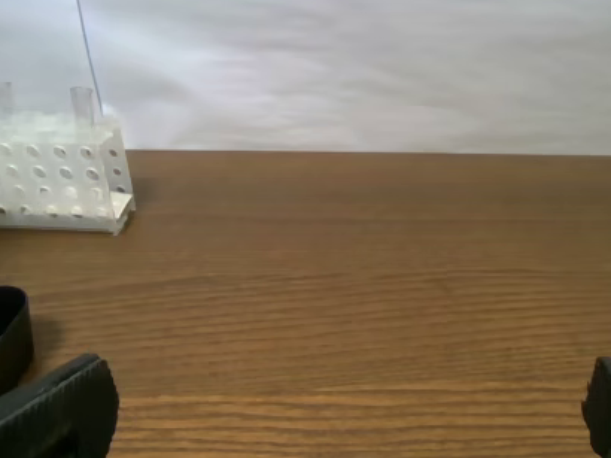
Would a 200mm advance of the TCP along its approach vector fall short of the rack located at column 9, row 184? Yes.
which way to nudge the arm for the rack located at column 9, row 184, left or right Left.
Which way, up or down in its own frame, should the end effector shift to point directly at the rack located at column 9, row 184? Down.
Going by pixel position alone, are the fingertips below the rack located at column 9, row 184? Yes.
